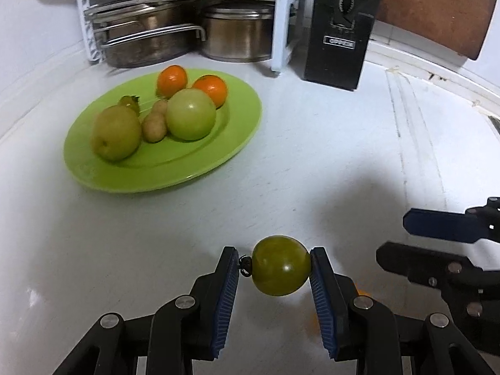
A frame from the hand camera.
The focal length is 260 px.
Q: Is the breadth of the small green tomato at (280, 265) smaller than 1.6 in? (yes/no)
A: yes
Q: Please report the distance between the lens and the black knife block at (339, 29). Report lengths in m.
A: 0.291 m
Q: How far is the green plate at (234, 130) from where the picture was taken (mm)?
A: 235 mm
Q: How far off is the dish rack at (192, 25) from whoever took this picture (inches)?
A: 13.5 in
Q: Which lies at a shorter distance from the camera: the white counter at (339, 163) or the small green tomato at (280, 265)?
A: the small green tomato
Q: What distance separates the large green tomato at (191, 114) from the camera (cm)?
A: 21.4 cm
